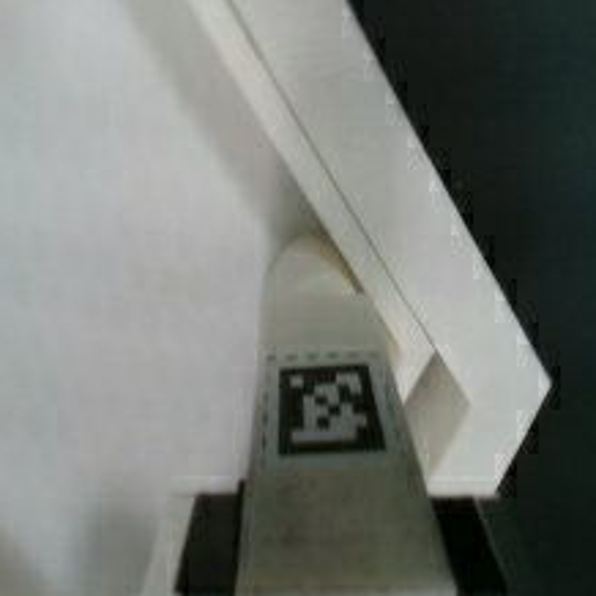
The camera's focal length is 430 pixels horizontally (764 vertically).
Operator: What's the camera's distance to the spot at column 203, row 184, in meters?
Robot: 0.14 m
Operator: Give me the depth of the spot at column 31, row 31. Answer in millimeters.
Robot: 128 mm
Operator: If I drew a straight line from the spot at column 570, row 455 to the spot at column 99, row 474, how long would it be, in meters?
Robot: 0.19 m
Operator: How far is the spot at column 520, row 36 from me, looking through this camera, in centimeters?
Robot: 15 cm
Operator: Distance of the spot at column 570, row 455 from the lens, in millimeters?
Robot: 180 mm
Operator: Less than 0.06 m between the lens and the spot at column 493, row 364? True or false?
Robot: false
